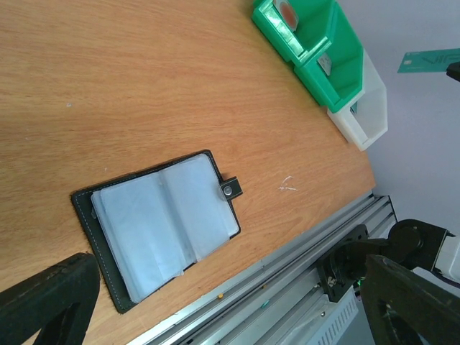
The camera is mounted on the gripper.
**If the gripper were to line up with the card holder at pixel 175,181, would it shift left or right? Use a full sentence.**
Measured against the claw, the card holder at pixel 175,181 lies left.

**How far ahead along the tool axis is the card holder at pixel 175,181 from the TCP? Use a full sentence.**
The axial distance from the jaws to the card holder at pixel 175,181 is 17.1 cm.

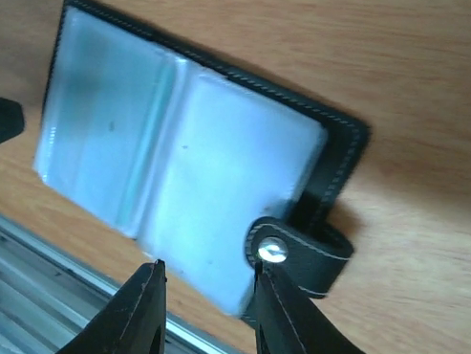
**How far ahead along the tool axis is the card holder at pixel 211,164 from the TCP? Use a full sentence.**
The axial distance from the jaws to the card holder at pixel 211,164 is 6.7 cm.

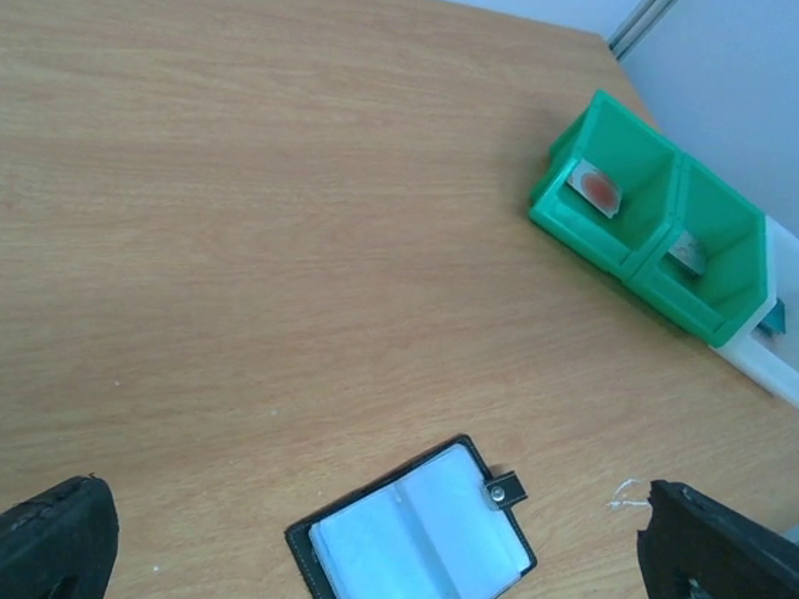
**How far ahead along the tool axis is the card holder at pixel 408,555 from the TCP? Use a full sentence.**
The axial distance from the jaws to the card holder at pixel 408,555 is 18.2 cm.

